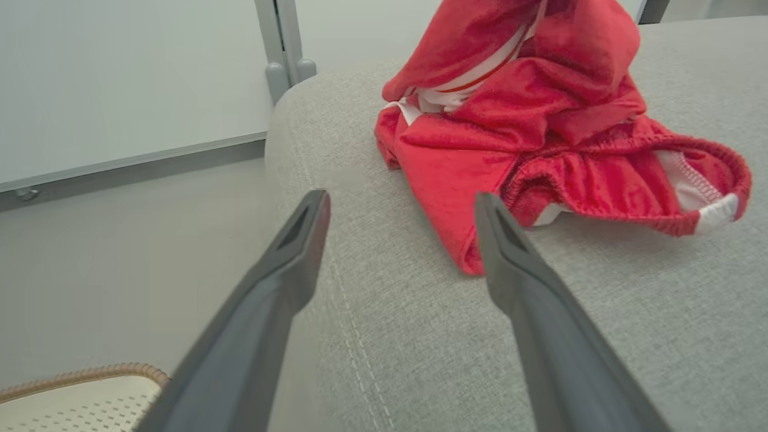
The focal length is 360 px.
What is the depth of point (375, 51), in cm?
82.0
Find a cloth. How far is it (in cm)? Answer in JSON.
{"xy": [514, 121], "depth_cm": 21.3}
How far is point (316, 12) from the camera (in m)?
0.73
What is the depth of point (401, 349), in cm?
19.3
